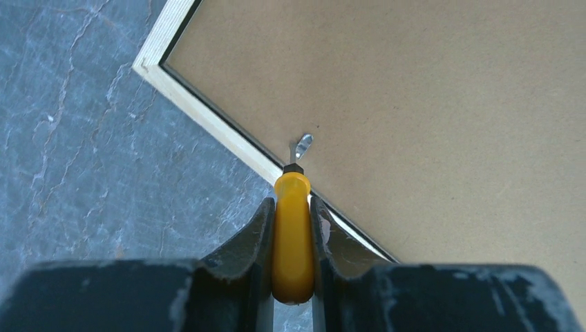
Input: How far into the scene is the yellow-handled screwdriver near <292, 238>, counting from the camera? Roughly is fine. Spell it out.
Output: Eleven centimetres.
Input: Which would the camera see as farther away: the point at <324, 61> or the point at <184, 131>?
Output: The point at <184, 131>.
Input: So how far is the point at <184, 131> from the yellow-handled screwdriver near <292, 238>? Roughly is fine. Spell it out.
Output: Seventeen centimetres.
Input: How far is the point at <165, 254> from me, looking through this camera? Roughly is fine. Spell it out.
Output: Twenty-nine centimetres.
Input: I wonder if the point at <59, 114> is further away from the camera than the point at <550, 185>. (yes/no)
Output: Yes.
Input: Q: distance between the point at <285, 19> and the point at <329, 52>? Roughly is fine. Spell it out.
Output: Four centimetres.
